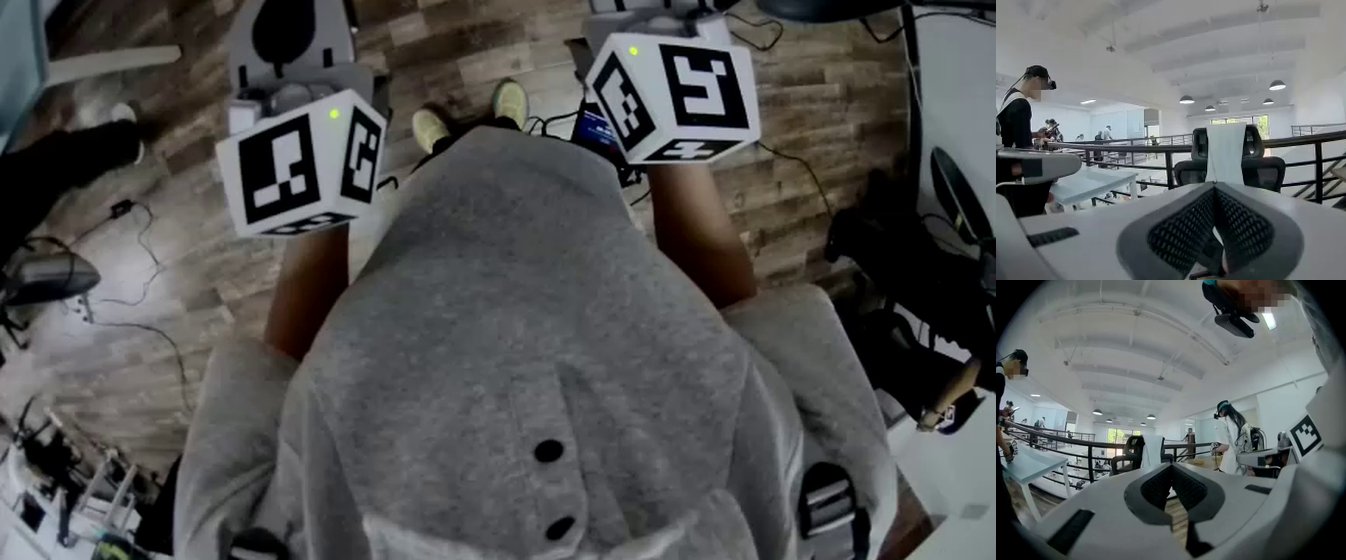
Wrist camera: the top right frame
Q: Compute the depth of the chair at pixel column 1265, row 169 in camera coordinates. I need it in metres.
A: approx. 0.587 m
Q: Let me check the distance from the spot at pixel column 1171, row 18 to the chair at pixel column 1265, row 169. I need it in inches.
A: approx. 152.9 in
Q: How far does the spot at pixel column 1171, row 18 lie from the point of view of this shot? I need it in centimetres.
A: approx. 303.0 cm
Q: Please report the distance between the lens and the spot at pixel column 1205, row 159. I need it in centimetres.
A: approx. 69.3 cm
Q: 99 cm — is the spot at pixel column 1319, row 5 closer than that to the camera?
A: no
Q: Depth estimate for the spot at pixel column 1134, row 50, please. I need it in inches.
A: approx. 169.9 in
